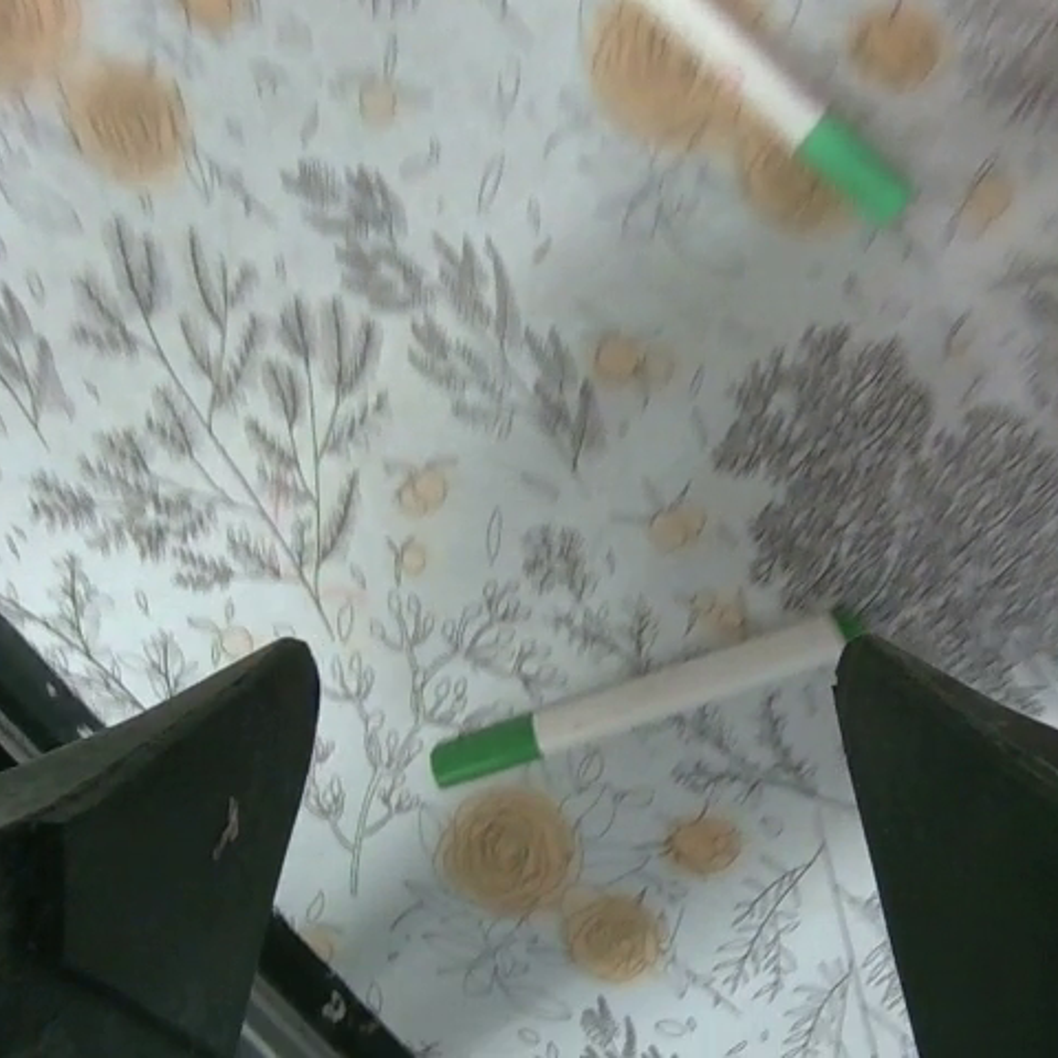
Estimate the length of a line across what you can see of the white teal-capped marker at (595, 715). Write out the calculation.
Actual size: about 12.6 cm
Edge pixels: (432, 770), (861, 628)
Apparent size = sqrt((861 - 432)^2 + (770 - 628)^2) = 452 px
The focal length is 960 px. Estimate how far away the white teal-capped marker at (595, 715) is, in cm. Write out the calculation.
Depth = focal length * actual size / apparent size = 960 * 12.6 / 452 = 26.8 cm
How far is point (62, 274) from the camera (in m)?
0.247
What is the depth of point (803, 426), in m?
0.257
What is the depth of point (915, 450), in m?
0.258
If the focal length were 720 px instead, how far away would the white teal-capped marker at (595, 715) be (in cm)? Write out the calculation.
Depth = focal length * actual size / apparent size = 720 * 12.6 / 452 = 20.1 cm
